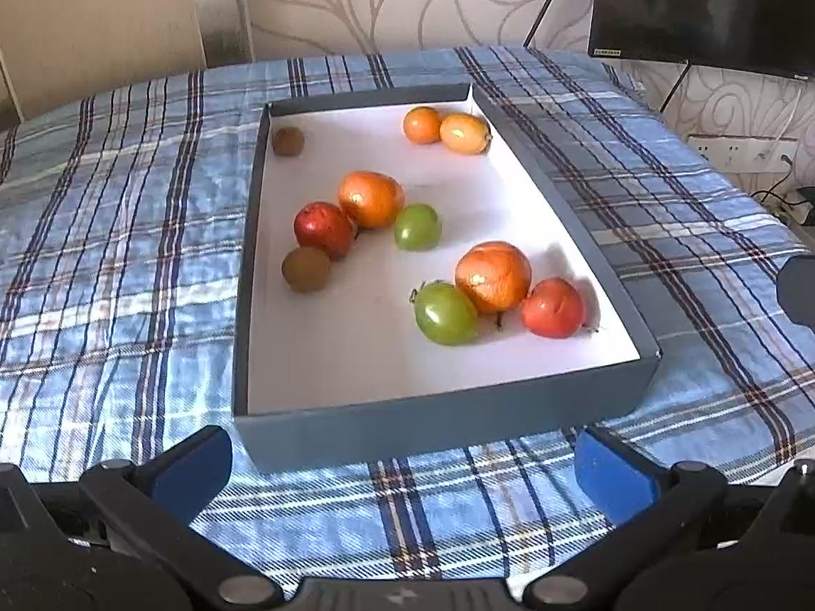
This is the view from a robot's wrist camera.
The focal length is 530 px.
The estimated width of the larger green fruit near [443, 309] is 3 cm.
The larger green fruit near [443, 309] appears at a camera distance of 24 cm.
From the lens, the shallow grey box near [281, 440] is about 19 cm away.
